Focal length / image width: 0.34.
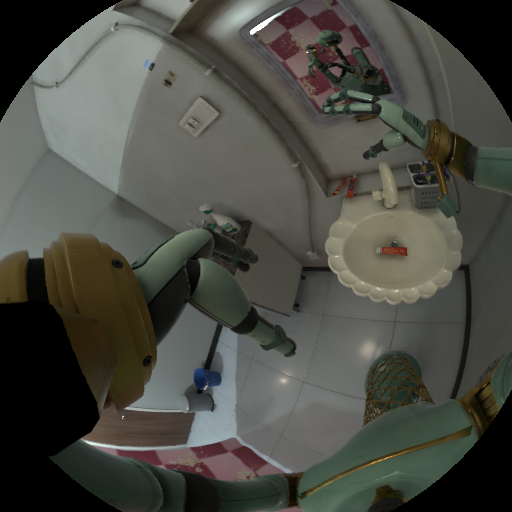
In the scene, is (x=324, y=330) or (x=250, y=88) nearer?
(x=250, y=88)

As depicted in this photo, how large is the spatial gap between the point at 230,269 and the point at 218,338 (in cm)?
144.7

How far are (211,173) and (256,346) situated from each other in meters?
1.575

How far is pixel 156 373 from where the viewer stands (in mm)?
1363

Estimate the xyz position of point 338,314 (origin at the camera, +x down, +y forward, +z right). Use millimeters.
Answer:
(469, 1235, 662)

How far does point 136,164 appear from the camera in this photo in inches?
30.45

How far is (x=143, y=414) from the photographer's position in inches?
43.46

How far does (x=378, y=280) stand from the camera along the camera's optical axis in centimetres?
49.6

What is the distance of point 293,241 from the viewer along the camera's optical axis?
3.857ft

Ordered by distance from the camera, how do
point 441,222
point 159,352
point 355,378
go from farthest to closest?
1. point 159,352
2. point 355,378
3. point 441,222

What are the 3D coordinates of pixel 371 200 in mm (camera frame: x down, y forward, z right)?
(-219, 557, 455)

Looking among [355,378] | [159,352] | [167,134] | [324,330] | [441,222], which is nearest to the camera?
[441,222]

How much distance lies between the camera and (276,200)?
82.7 centimetres

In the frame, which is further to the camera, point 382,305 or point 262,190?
point 382,305

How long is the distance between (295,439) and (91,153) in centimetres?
272.2

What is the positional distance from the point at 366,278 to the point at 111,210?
189.5 cm

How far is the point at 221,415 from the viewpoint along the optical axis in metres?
1.379

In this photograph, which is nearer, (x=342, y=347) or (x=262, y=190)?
(x=262, y=190)

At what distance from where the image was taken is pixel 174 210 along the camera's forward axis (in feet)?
4.070

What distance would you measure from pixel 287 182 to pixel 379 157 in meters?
0.417

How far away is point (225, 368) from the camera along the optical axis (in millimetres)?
1697

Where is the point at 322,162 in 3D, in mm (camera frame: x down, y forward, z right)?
(-405, 641, 288)

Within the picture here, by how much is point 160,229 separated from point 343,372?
2046mm
